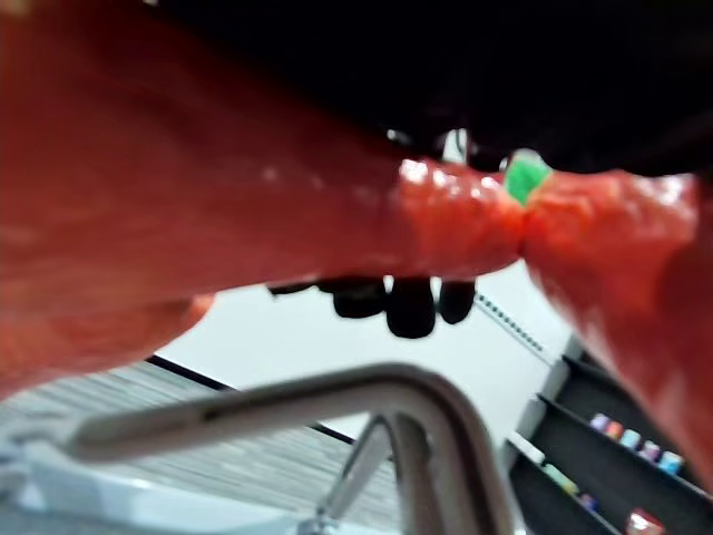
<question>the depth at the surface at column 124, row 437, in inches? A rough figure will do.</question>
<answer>4 inches</answer>
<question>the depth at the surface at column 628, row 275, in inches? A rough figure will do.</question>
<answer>3 inches</answer>
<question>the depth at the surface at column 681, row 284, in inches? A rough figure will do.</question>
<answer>3 inches</answer>
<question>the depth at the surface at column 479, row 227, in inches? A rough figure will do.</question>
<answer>4 inches</answer>
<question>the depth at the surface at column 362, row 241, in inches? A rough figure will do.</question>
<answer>3 inches</answer>
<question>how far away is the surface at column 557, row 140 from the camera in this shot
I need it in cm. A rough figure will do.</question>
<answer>6 centimetres</answer>
